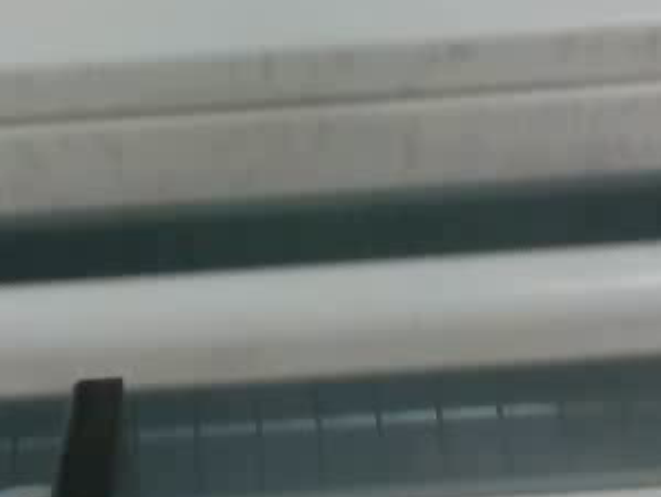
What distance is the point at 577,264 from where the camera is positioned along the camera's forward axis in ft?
0.834

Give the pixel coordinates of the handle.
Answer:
[232,319]

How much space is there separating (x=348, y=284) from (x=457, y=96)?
0.044m

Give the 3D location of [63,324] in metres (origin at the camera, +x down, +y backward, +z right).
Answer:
(0.014, -0.246, -0.049)

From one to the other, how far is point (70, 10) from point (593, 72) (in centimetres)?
10.1

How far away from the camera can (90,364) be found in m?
0.248

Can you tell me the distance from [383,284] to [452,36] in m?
0.048

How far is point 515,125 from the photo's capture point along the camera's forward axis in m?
0.270

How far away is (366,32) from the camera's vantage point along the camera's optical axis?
253 millimetres

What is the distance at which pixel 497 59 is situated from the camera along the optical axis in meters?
0.258

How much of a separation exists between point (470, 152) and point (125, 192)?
7.1 centimetres

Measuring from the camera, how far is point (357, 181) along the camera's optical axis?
27.9 cm

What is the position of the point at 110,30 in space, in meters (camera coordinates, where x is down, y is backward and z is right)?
(-0.042, -0.253, -0.042)

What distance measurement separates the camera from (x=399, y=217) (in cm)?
31.0

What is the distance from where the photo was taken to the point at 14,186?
0.270 m
